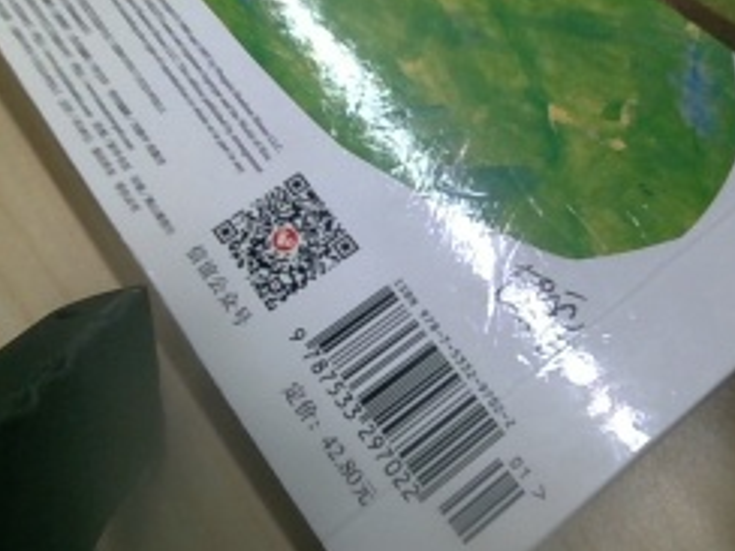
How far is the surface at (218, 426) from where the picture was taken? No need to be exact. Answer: Maybe 102 mm.
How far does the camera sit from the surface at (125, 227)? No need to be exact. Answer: About 105 mm from the camera.
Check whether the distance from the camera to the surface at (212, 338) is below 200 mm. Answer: yep
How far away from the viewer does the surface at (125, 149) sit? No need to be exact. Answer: Close to 109 mm.
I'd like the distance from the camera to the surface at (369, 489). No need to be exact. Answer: About 88 mm.
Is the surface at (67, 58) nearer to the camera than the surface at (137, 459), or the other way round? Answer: The nearer one is the surface at (137, 459).
